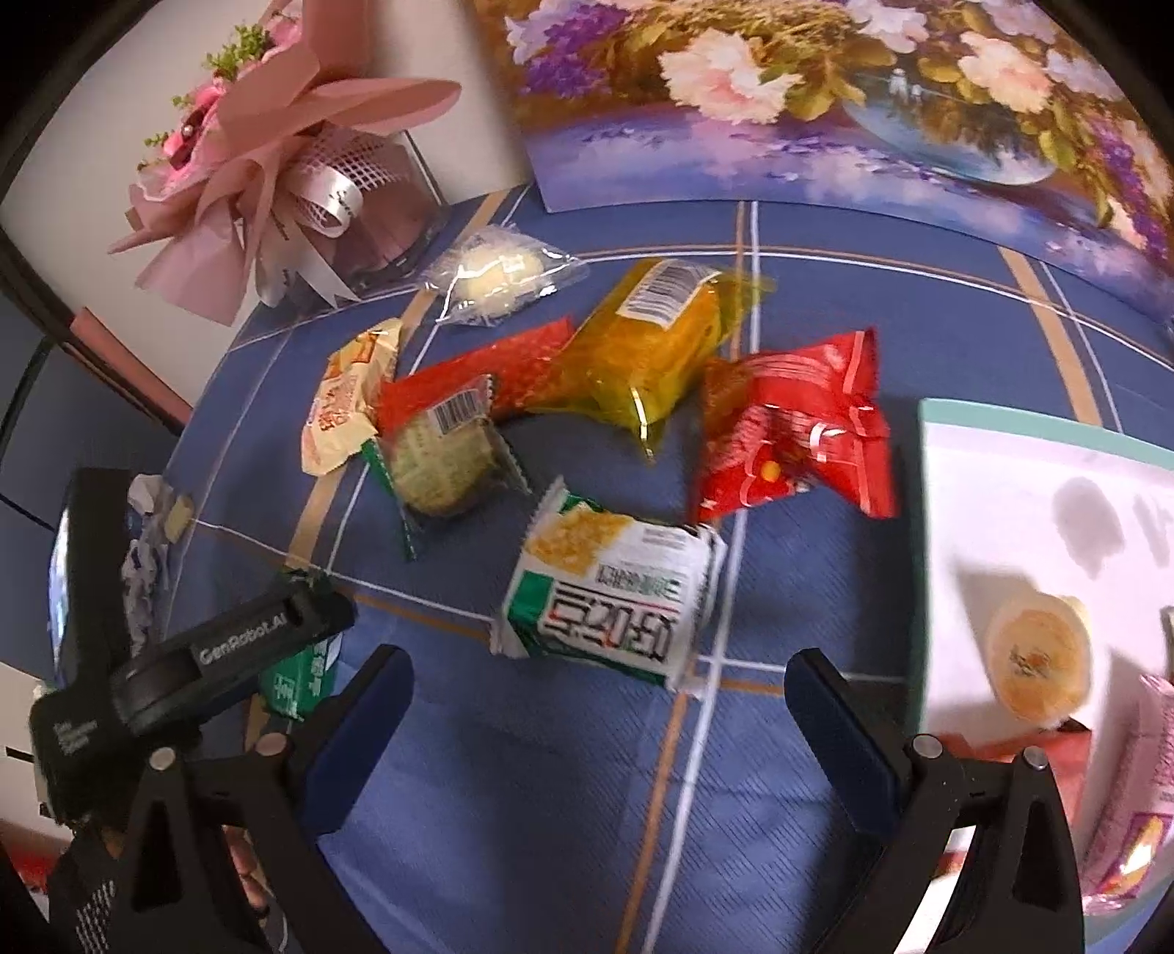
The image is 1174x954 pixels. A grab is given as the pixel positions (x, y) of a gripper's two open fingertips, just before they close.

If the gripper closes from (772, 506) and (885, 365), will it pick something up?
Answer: Yes

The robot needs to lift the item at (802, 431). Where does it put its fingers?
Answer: [[673, 424], [901, 448]]

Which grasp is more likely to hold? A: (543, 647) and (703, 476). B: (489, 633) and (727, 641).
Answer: B

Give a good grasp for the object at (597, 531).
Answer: [[513, 562], [738, 625]]

